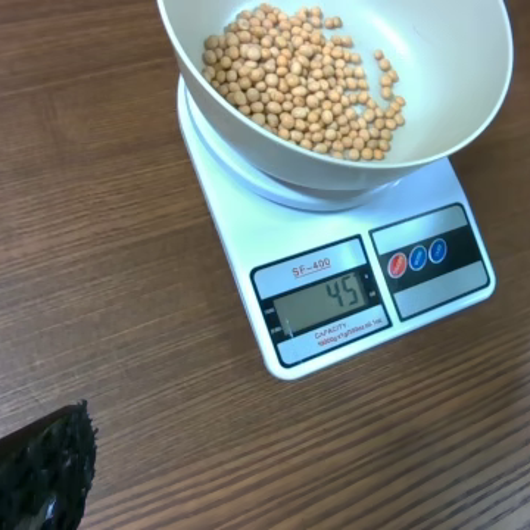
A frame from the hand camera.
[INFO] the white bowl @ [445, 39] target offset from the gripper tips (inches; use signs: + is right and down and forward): (+2.6, -2.7, +8.7)
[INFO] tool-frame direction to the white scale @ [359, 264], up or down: down
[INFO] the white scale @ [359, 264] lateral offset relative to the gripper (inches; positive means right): +0.8
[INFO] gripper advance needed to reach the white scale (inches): 6.7
